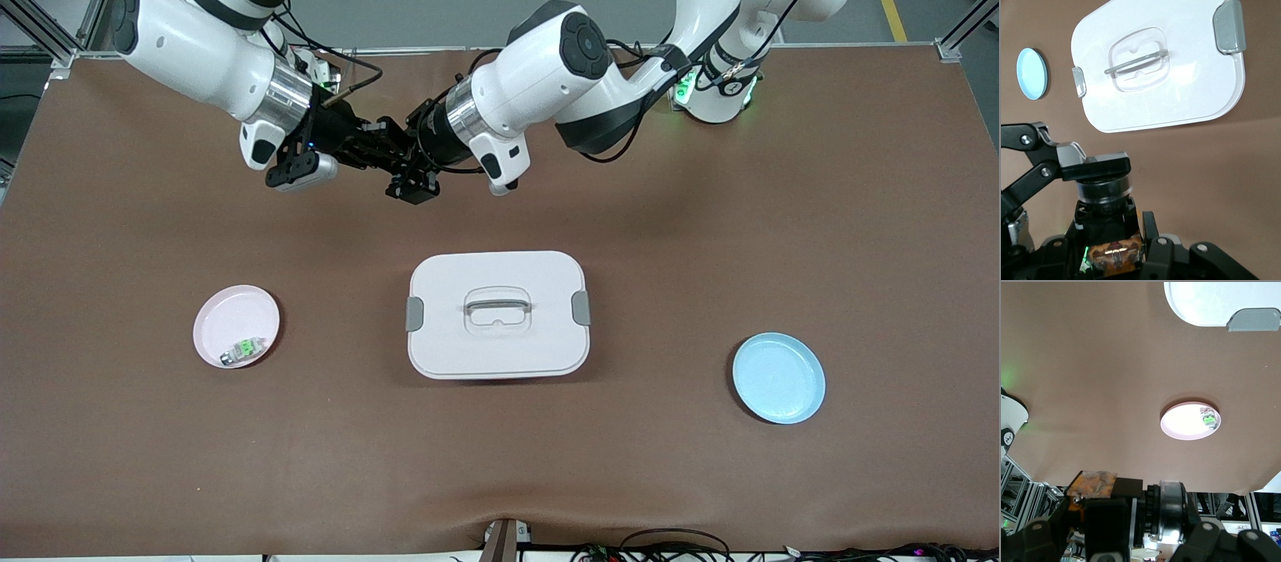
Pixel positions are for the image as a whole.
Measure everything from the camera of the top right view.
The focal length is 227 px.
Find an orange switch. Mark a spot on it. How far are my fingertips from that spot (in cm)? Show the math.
Where the fingertips would meet: pixel (1114, 222), depth ≈ 16.4 cm
Orange switch: pixel (1114, 255), depth ≈ 13.3 cm
Forward = object depth - fingertip depth = 13.3 - 16.4 = -3.1 cm
Right of the fingertips ≈ 0.2 cm
Down from the fingertips ≈ 0.8 cm
Straight-line distance = sqrt(forward^2 + right^2 + down^2) = sqrt((-3.1)^2 + 0.2^2 + 0.8^2) = 3.2 cm
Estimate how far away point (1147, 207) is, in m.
0.673
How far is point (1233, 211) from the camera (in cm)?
51.7
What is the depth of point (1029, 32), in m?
0.817
